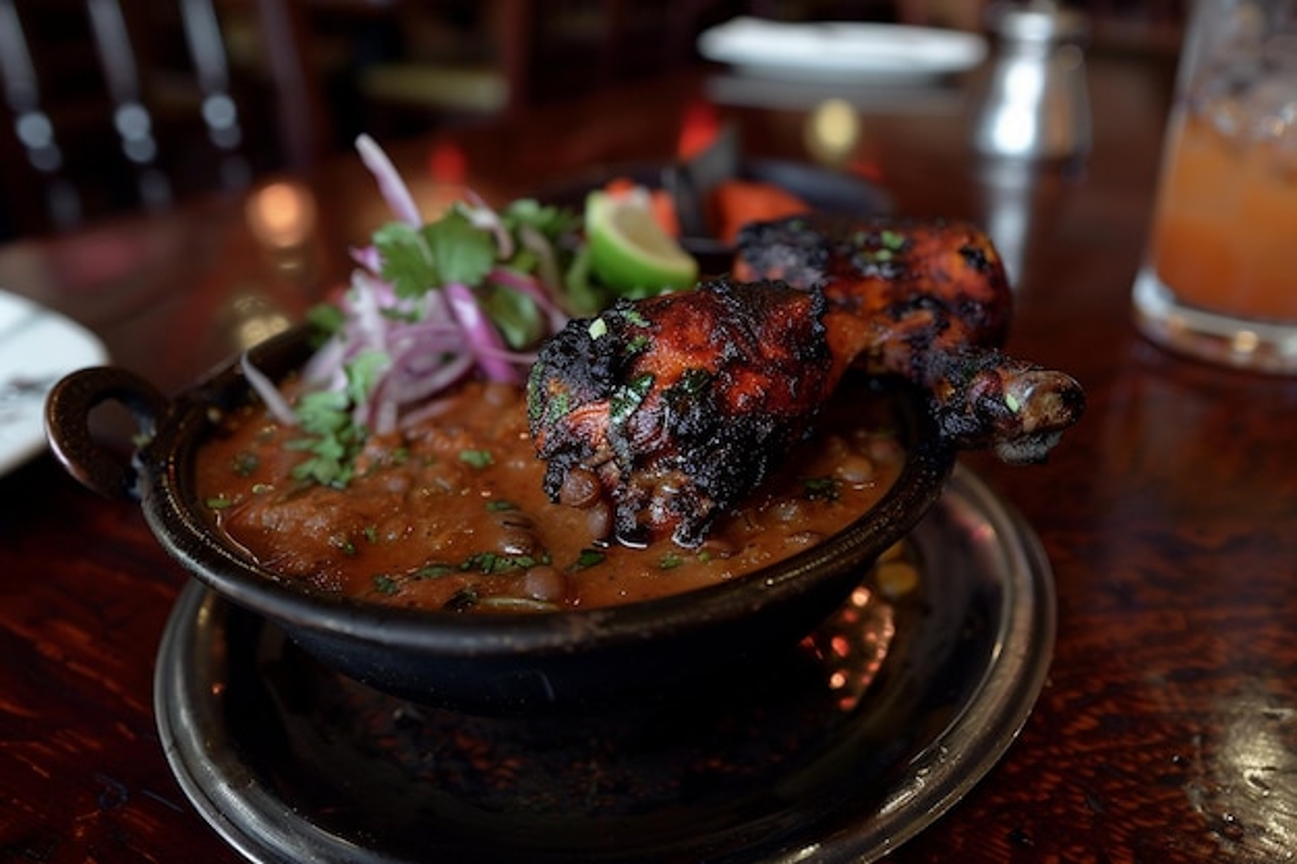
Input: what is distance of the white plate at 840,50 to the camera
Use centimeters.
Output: 81.2 cm.
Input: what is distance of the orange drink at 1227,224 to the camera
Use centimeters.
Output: 47.9 cm.
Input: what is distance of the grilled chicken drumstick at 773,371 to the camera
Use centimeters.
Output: 32.0 cm.
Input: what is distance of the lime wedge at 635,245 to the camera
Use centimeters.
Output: 43.6 cm.
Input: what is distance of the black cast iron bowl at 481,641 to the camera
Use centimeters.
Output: 28.6 cm.
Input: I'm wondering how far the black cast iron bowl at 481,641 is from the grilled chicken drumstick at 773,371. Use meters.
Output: 0.081 m.
